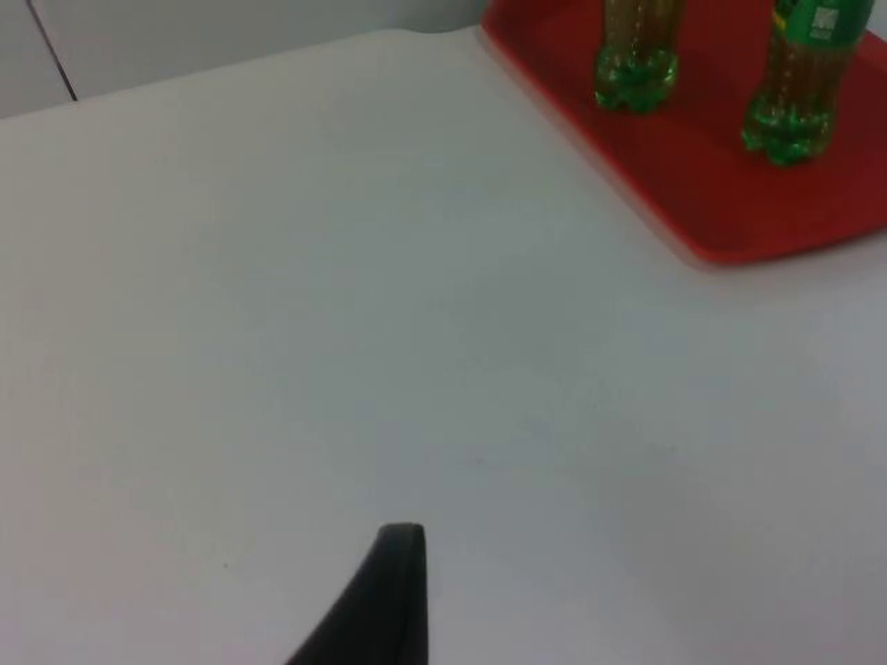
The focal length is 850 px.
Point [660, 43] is 5.2cm above the table.
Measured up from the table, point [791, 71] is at 7.2cm.
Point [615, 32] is 6.0cm above the table.
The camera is 39.2cm above the table.
